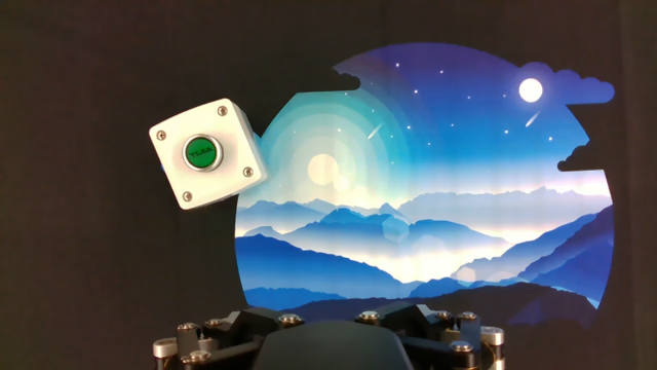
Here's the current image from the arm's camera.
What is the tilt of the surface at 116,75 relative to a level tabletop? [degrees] 0 degrees.
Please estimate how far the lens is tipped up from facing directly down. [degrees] 1 degree.
